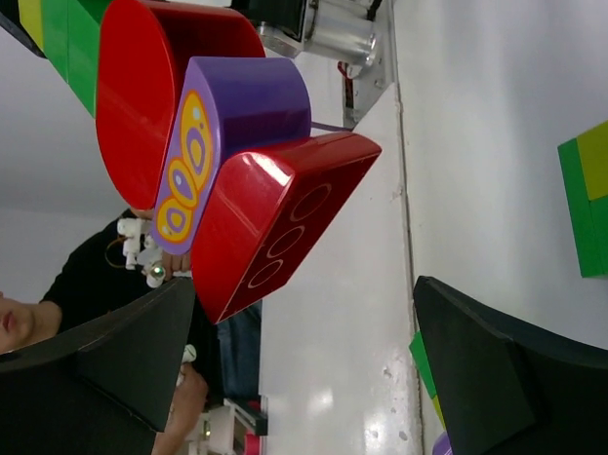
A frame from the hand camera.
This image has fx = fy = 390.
**For this image, determine the depth of pixel (11, 184). Report lengths in inches. Digits only.**
68.4

**Depth check: which is nearer the camera, pixel (493, 275) or pixel (41, 302)?**
pixel (493, 275)

**Give an estimate of the distance between pixel (593, 176) and pixel (41, 302). Report lengths in inches. Digits only.**
48.8

**Is pixel (174, 17) less than 7 inches away from where the picture was taken?**
Yes.

**Tell me the depth offset from pixel (482, 94) to pixel (411, 200). Report lengths in inches. Digits only.**
3.0

